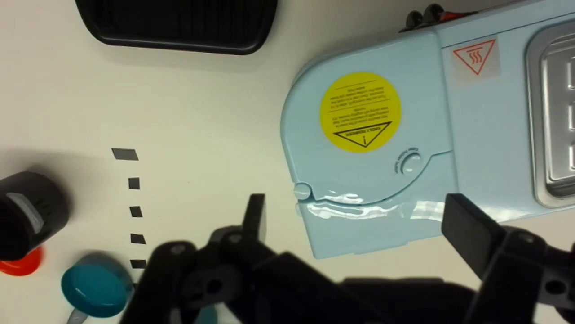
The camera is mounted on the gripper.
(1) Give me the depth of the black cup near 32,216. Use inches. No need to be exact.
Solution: 18 in.
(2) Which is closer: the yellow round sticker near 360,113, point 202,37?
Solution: The yellow round sticker near 360,113 is nearer.
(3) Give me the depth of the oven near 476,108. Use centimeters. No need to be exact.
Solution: The depth is 26 cm.
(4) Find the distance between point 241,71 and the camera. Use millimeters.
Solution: I'd say 464 mm.
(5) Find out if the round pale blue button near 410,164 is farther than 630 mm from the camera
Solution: no
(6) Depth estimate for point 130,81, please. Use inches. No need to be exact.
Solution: About 19 in.
